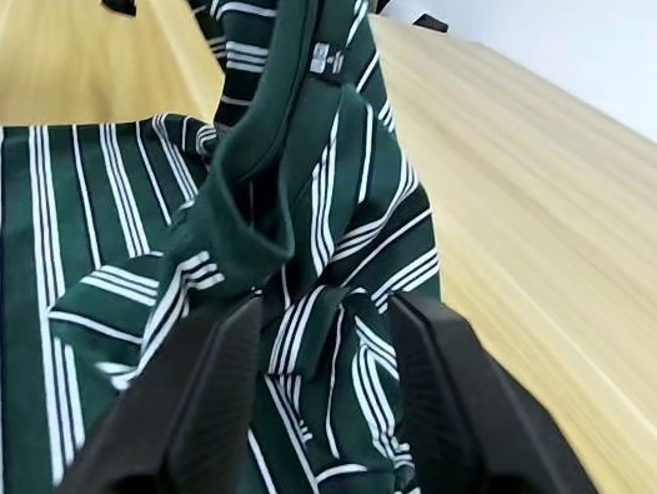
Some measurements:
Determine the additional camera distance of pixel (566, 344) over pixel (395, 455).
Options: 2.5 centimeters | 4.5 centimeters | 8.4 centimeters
8.4 centimeters

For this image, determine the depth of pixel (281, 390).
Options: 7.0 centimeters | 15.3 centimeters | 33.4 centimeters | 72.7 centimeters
15.3 centimeters

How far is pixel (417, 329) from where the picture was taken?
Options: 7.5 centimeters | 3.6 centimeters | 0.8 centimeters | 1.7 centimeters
7.5 centimeters

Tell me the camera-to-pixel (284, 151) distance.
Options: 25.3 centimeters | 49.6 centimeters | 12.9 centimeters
12.9 centimeters

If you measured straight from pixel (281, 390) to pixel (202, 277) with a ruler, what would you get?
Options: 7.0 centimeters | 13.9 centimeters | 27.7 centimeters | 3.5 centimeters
7.0 centimeters

